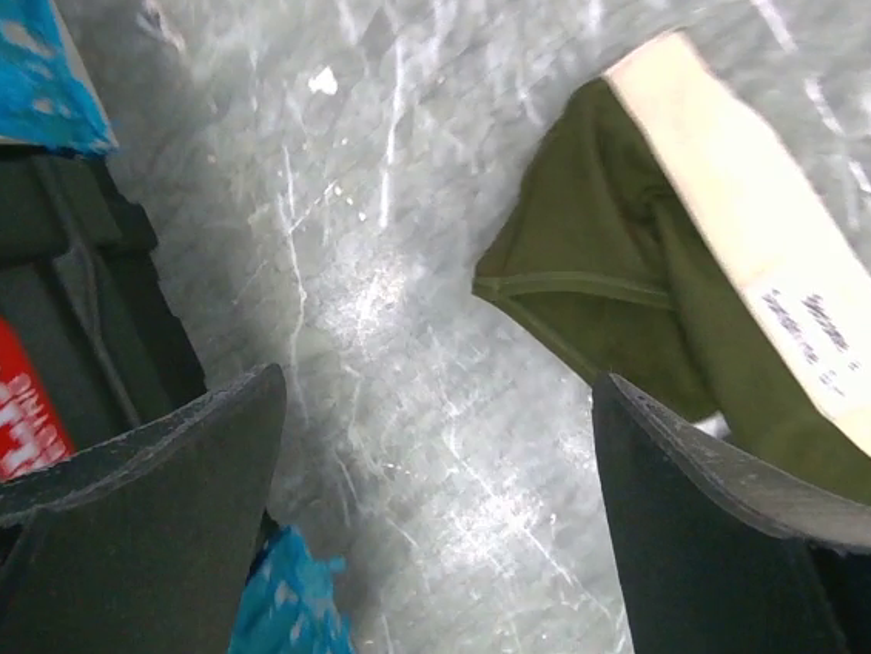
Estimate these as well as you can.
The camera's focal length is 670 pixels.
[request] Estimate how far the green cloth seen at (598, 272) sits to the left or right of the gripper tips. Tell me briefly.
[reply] Best guess: 63 mm to the right.
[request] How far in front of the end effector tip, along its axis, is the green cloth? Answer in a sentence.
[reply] The green cloth is 111 mm ahead.
